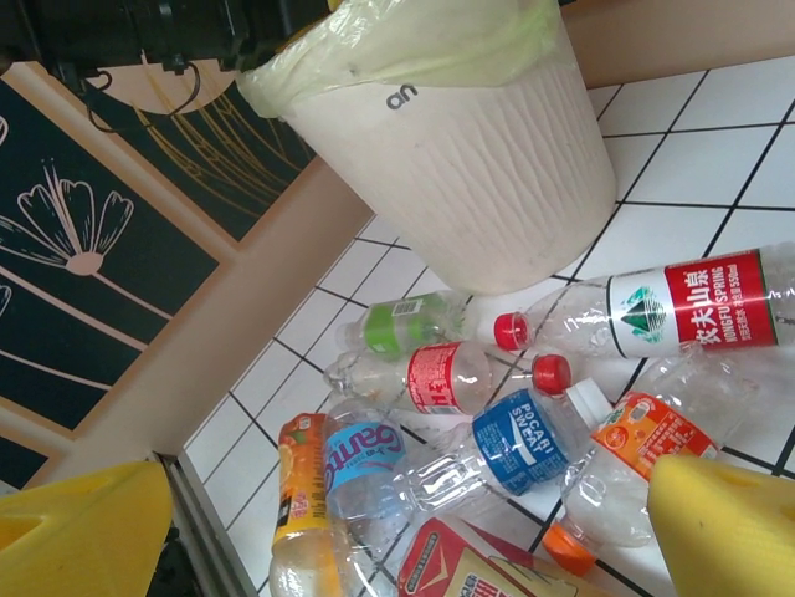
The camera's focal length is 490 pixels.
**If the white cap at <586, 397> rolls and bumps the orange-label bottle at <302, 491>, does the orange-label bottle at <302, 491> get pushed left or right as the camera sees it?**
left

**If the camera were pointing due south, would the orange-label bottle at <302, 491> be west or east of the white cap at <586, 397>?**
east

